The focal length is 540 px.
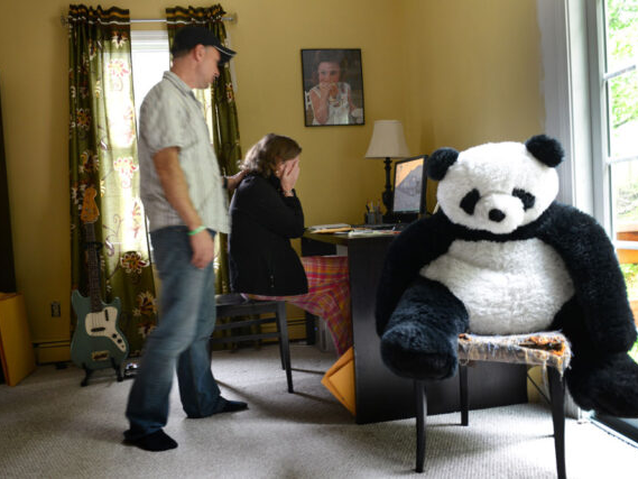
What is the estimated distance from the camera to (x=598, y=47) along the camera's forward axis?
66.3 inches

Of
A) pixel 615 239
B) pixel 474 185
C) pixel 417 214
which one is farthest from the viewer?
pixel 417 214

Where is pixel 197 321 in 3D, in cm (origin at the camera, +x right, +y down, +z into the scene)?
(-42, 28, 188)

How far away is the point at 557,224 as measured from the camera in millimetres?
1396

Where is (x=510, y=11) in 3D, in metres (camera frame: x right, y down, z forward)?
(0.72, -0.86, 2.03)

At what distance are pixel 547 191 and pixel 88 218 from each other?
2379 millimetres

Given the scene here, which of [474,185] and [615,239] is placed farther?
[615,239]

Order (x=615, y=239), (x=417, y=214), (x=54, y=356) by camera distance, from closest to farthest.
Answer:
(x=615, y=239), (x=417, y=214), (x=54, y=356)

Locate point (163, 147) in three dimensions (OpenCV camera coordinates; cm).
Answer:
(-47, -28, 163)

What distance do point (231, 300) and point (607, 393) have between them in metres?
1.57

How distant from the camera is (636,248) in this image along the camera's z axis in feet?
5.34

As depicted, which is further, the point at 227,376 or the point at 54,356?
the point at 54,356

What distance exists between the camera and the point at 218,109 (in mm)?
3137

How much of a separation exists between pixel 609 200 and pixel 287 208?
1.15 metres

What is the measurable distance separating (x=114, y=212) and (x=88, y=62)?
84cm

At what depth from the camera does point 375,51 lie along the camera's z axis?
335cm

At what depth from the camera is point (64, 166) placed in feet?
10.3

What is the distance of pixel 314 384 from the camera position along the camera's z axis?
7.97 feet

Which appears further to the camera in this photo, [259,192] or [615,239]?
[259,192]

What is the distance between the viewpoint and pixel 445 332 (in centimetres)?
133

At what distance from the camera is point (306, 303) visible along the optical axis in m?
2.26

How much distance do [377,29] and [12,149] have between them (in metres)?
2.25

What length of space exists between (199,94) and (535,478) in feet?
8.45
